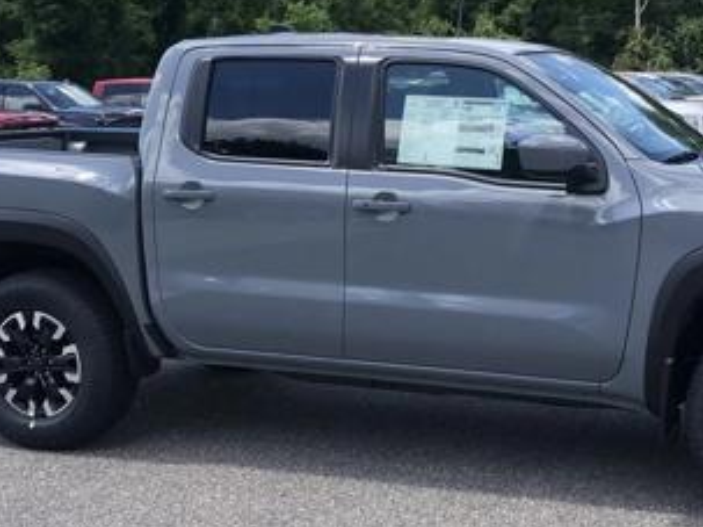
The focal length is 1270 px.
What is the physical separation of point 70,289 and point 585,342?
244 centimetres

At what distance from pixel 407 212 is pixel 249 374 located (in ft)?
8.49

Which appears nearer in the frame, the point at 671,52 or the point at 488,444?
the point at 488,444

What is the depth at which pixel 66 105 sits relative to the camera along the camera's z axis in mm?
22994

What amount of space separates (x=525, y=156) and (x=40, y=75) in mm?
53767

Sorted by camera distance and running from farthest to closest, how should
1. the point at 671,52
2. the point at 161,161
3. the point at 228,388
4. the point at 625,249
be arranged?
1. the point at 671,52
2. the point at 228,388
3. the point at 161,161
4. the point at 625,249

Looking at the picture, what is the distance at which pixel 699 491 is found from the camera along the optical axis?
5249 millimetres

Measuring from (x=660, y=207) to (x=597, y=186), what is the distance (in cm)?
26

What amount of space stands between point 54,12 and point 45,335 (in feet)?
185

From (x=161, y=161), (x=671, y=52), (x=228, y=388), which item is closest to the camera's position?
(x=161, y=161)

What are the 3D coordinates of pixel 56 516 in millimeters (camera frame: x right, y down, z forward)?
(-1163, 1002, 5133)

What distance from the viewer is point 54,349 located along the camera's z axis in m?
5.99

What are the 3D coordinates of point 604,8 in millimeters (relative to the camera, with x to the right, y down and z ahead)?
(13572, -13713, 66970)

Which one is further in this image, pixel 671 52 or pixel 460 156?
pixel 671 52

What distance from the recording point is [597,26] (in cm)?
6652

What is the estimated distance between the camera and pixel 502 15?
67012mm

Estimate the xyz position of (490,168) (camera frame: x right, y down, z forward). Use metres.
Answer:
(0.57, -0.39, 5.11)

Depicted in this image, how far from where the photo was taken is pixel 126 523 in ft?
16.5

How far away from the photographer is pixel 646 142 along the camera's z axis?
5109 mm

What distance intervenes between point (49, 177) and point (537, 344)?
2.39m

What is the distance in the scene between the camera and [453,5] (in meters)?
68.9

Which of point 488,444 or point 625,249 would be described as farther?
point 488,444

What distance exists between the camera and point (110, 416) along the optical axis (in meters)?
5.95
